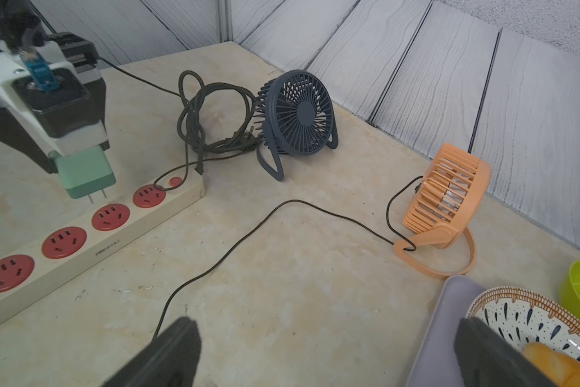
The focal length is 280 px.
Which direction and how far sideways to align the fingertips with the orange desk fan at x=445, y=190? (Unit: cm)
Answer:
14 centimeters to the right.
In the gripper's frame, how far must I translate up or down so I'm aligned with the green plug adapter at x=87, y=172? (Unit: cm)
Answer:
You'd move 5 centimeters down.
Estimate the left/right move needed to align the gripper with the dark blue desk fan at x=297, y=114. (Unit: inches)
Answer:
From here, 2 inches to the left.
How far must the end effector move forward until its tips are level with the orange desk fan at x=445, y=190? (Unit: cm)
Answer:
The orange desk fan at x=445, y=190: 23 centimeters.
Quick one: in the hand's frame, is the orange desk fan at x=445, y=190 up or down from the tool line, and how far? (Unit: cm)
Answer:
Move 9 centimeters down.
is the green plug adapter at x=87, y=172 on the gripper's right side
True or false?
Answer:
False.
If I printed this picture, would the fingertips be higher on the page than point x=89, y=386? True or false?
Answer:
True.
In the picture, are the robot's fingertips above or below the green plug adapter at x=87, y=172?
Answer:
The robot's fingertips appear below the green plug adapter at x=87, y=172 in the picture.
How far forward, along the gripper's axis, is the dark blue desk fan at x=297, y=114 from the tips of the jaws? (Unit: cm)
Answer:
35 centimeters.
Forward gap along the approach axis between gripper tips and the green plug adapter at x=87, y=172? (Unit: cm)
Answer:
19 centimeters more.
